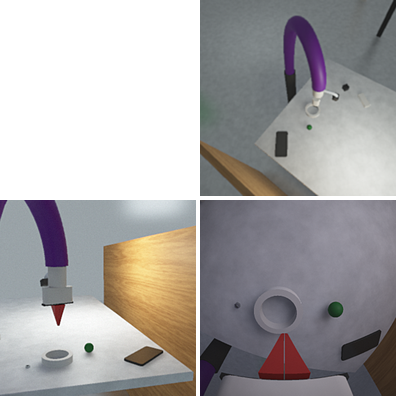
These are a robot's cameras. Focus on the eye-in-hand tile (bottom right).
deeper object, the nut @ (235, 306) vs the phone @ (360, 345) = the phone
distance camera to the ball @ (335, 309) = 23 centimetres
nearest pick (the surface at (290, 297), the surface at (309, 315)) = the surface at (290, 297)
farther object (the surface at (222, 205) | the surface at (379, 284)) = the surface at (379, 284)
